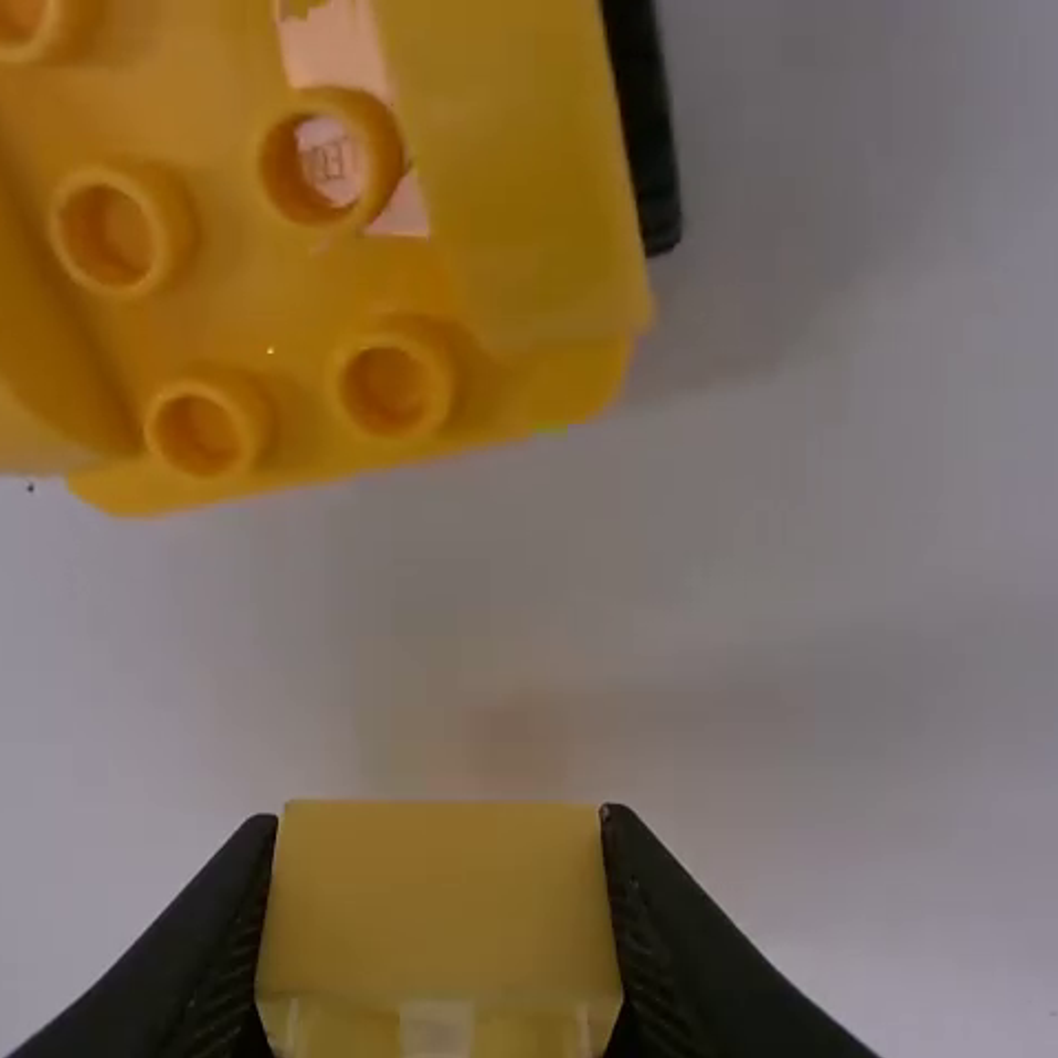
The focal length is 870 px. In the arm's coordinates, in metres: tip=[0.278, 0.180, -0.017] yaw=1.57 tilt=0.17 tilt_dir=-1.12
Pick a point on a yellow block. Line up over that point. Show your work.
Yellow block: at (438, 906)
Where the gripper would land: (457, 736)
Offset right in the image ≈ 0.002 m
Offset up in the image ≈ 0.010 m, ignoring height (the point only appears below the landing spot because of the viewpoint)
Image right, in the arm's axes = (cos(yaw), sin(yaw)) = (cos(1.57), sin(1.57)) = (0.001, 1.000)
Image up, in the arm's axes = (-sin(yaw), cos(yaw)) = (-1.000, 0.001)
Move = offset right * image right + offset up * image up = 0.002 * (0.001, 1.000) + 0.010 * (-1.000, 0.001) = (-0.010, 0.002) m
Goal = tip + move = (0.278, 0.180) + (-0.010, 0.002) = (0.268, 0.182) m
Length of the move = sqrt((-0.010)^2 + 0.002^2) = 0.010 m
Lined up before moving (within 0.02 m)? 0.010 < 0.02, so yes
